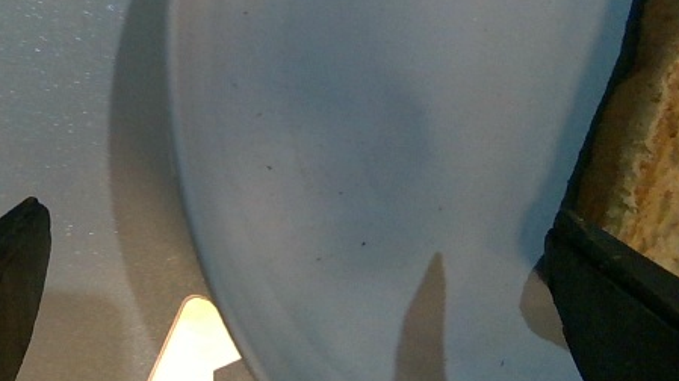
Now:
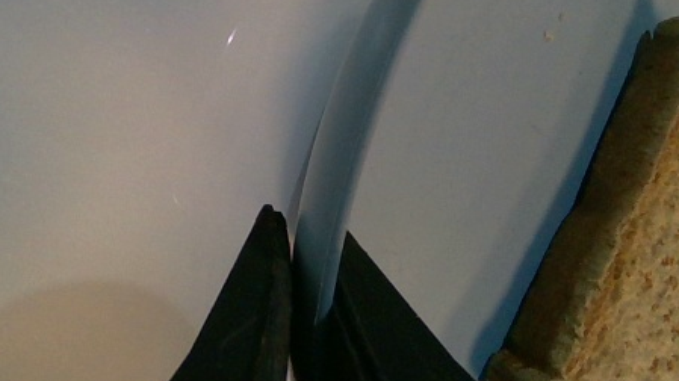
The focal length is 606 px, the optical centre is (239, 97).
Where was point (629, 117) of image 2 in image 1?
moved
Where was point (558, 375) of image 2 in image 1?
moved
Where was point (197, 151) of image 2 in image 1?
out of view
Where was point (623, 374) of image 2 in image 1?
moved
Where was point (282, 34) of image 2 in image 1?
out of view
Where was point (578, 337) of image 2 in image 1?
moved
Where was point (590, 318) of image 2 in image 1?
moved
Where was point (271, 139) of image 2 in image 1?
out of view
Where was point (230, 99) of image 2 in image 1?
out of view
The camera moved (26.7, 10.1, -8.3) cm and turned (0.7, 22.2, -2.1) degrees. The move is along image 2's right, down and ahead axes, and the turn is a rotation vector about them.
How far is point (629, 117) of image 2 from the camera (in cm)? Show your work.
Match in image 1: it moved, so can't triangulate
Depth ≈ 15.6 cm
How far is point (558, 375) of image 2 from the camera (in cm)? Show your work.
Match in image 1: it moved, so can't triangulate
Depth ≈ 13.5 cm
